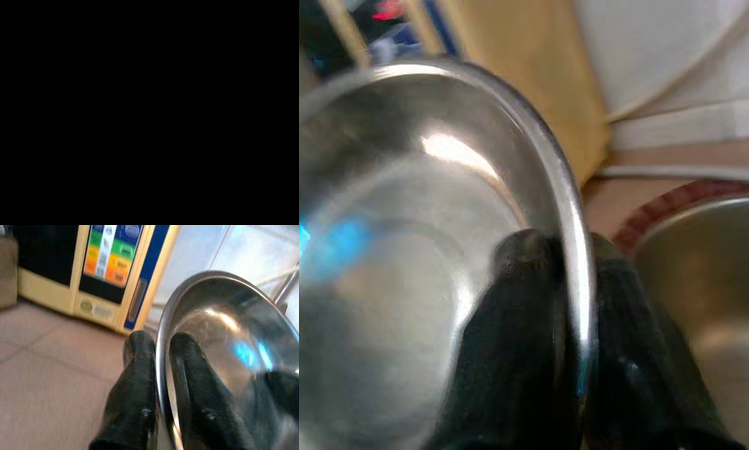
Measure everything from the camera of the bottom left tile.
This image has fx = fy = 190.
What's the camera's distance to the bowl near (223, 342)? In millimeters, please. 168 millimeters
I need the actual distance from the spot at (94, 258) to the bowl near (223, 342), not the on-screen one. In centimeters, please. 22.3 centimeters
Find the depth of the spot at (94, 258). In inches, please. 11.1 inches
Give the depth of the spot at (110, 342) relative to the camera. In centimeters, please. 33.6 centimeters
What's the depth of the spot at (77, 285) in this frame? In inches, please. 11.8 inches
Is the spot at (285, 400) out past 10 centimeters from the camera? Yes
